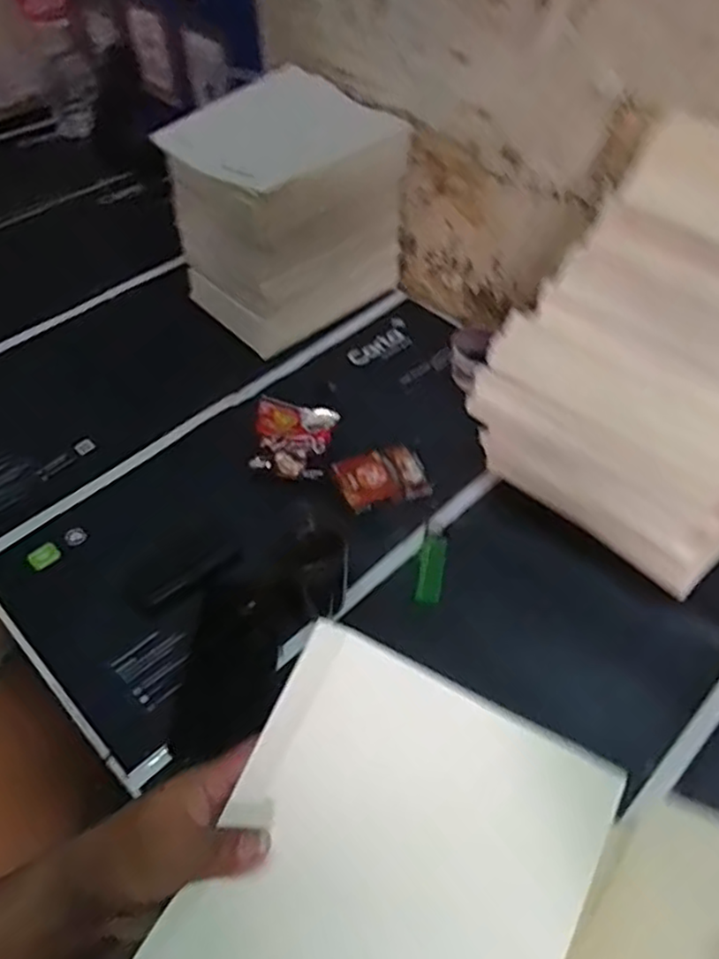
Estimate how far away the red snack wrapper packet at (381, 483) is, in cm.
69.9
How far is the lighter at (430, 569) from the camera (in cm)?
64.0
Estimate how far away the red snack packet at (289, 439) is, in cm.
73.4
